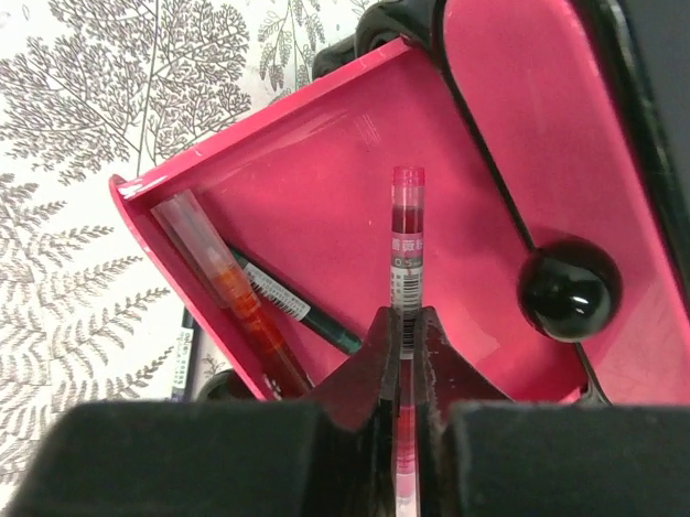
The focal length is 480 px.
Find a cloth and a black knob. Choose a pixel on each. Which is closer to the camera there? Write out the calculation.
Cloth: pixel (98, 75), depth ≈ 20.7 cm
Black knob: pixel (569, 280), depth ≈ 13.4 cm
Compare the depths: 13.4 < 20.7
Answer: black knob
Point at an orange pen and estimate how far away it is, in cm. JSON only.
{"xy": [180, 214], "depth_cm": 15.5}
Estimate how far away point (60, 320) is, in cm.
21.1
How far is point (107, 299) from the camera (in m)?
0.22
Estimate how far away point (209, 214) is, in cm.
17.0
